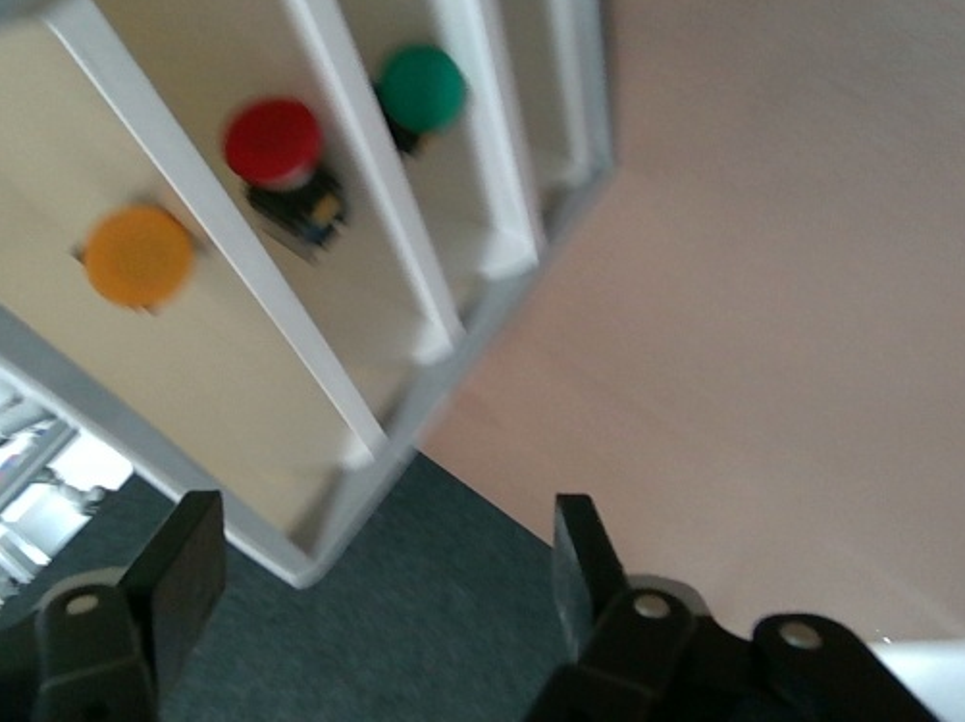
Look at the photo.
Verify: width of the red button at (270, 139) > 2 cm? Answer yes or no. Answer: yes
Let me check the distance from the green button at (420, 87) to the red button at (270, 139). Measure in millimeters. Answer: 72 mm
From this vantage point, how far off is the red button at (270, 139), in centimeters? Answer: 29 cm
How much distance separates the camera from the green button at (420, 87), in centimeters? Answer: 32 cm
